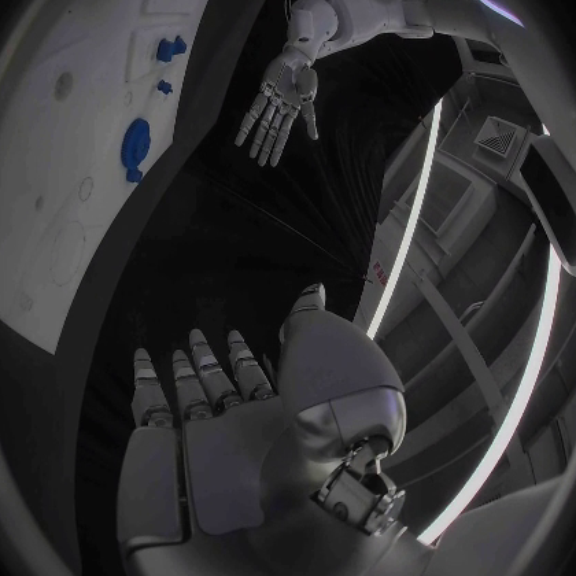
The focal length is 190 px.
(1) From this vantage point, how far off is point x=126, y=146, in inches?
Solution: That's 6 inches.
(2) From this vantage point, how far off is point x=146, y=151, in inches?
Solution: That's 8 inches.
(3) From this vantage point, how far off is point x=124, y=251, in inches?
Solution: That's 11 inches.
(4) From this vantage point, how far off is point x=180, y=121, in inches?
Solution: That's 12 inches.
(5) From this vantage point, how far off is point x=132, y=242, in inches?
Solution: That's 12 inches.
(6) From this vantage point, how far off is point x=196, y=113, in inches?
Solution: That's 14 inches.
